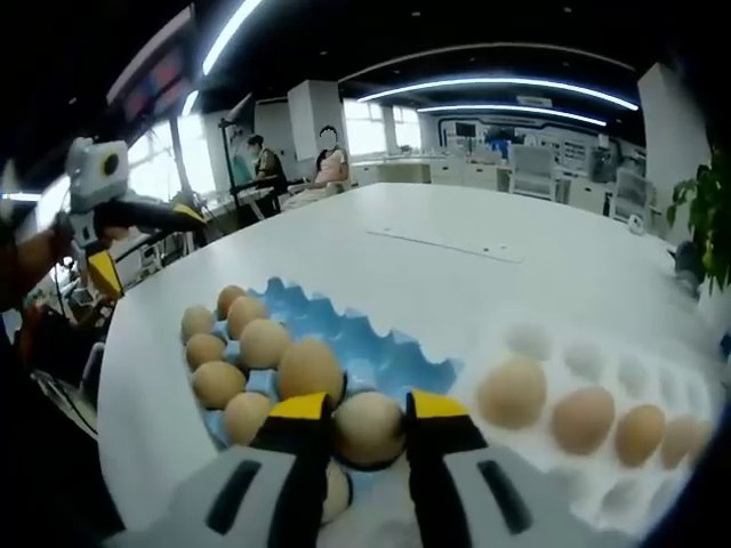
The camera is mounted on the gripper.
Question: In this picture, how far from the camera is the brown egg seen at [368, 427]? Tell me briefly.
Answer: 3.7 inches.

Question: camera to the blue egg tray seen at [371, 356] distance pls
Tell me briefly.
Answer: About 6.8 inches from the camera.

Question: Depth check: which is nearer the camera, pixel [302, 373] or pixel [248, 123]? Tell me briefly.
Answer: Pixel [302, 373].

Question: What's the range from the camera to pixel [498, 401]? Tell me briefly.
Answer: Around 4.1 inches.

